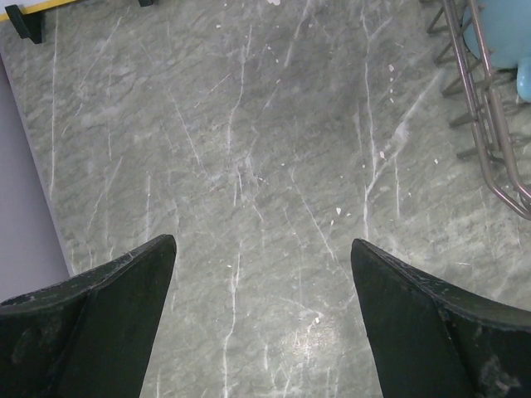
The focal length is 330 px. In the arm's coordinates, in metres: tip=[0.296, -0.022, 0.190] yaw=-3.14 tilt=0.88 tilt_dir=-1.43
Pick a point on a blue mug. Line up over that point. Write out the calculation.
Blue mug: at (506, 18)
Where the gripper would land: (300, 219)
Gap right in the picture: about 0.154 m
Gap up in the picture: about 0.151 m
Picture right, in the arm's axes = (cos(yaw), sin(yaw)) = (cos(-3.14), sin(-3.14)) = (-1.000, -0.002)
Picture up, in the arm's axes = (-sin(yaw), cos(yaw)) = (0.002, -1.000)
Move = gap right * picture right + gap up * picture up = 0.154 * (-1.000, -0.002) + 0.151 * (0.002, -1.000) = (-0.154, -0.151) m
Target = tip + move = (0.296, -0.022) + (-0.154, -0.151) = (0.142, -0.173) m
Distance to move = sqrt((-0.154)^2 + (-0.151)^2) = 0.216 m
Already lined up (within 0.02 m)? 0.216 >= 0.02, so no
